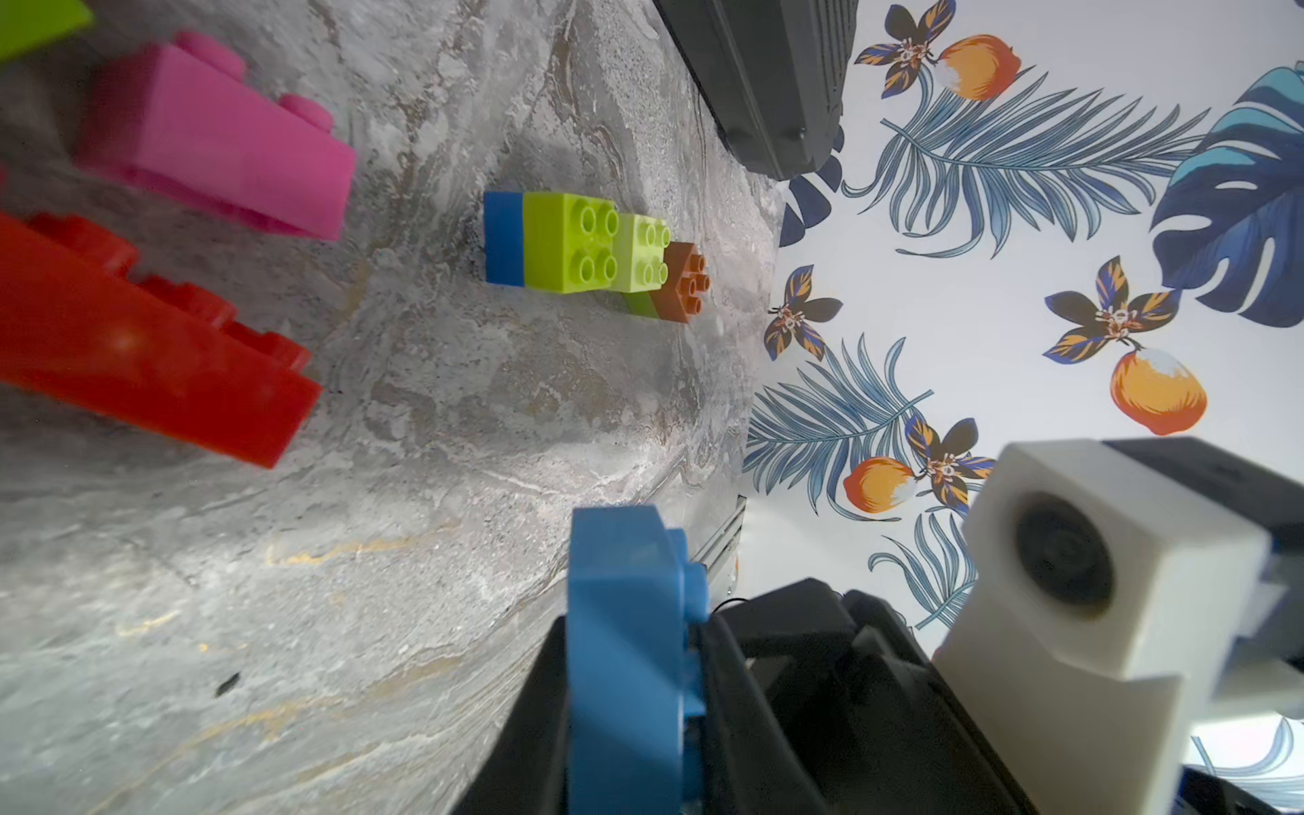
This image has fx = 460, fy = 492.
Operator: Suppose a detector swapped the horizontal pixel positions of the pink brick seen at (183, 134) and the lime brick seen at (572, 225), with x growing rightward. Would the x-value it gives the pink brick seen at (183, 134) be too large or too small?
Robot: too large
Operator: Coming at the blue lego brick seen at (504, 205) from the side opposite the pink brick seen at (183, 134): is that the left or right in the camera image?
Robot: right
